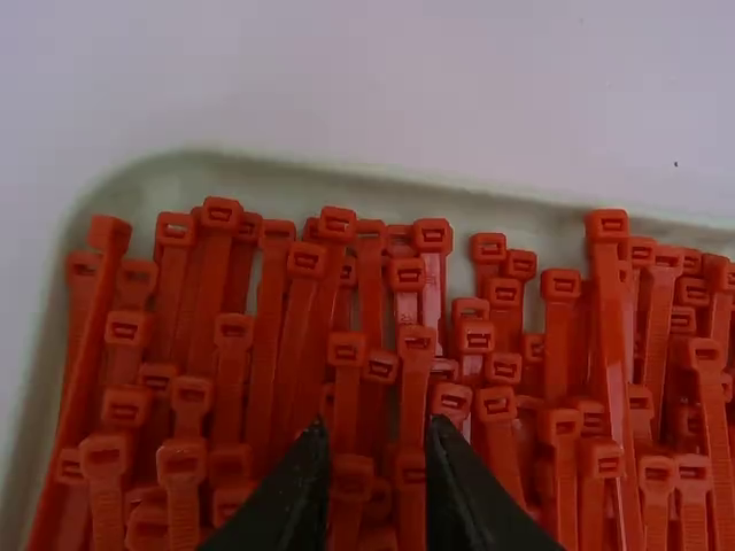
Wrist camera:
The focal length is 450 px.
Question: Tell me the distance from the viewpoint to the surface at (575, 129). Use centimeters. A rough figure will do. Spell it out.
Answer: fourteen centimetres

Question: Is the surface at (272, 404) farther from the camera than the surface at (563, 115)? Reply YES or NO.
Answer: NO

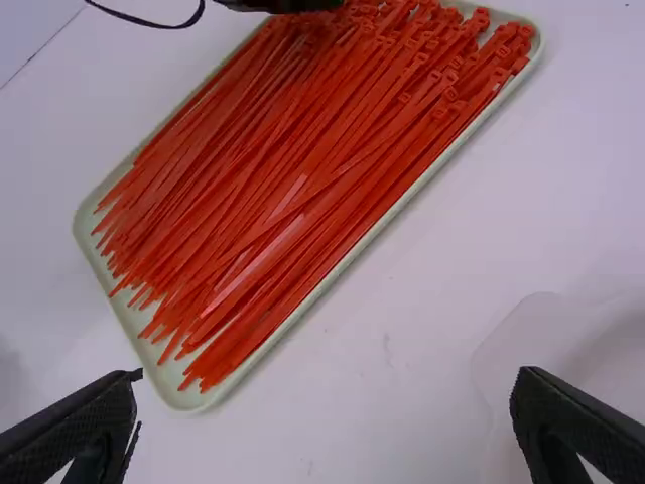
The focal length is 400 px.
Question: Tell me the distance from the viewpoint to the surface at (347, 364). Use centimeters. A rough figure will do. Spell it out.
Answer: twenty-four centimetres

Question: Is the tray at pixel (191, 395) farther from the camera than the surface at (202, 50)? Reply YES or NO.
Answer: NO

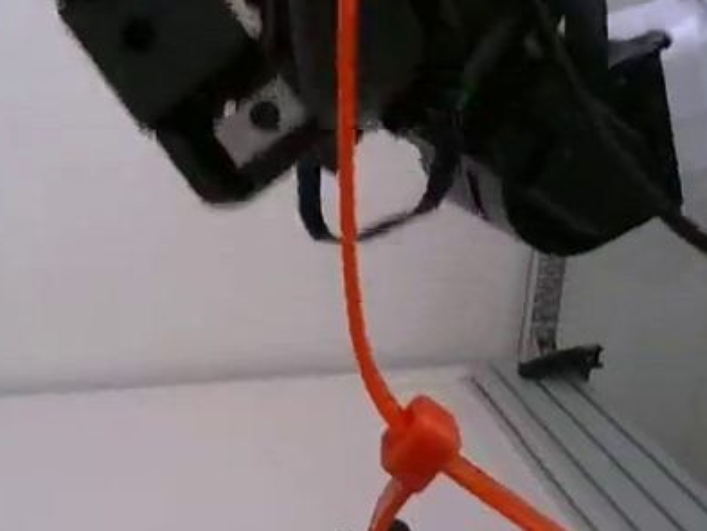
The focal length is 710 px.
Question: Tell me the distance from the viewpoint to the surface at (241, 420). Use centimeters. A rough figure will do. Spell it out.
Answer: eighty centimetres

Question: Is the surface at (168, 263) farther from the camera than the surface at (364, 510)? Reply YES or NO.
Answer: YES

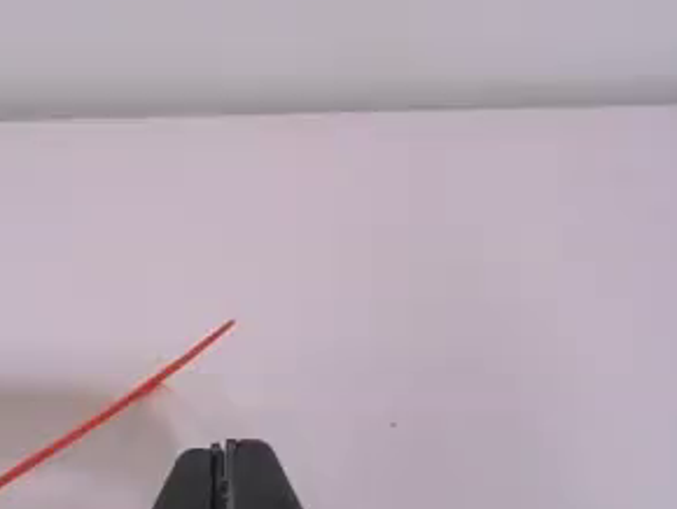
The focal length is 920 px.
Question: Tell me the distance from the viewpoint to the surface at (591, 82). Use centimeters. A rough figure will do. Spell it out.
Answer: sixty-two centimetres

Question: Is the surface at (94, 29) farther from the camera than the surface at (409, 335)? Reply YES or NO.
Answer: YES

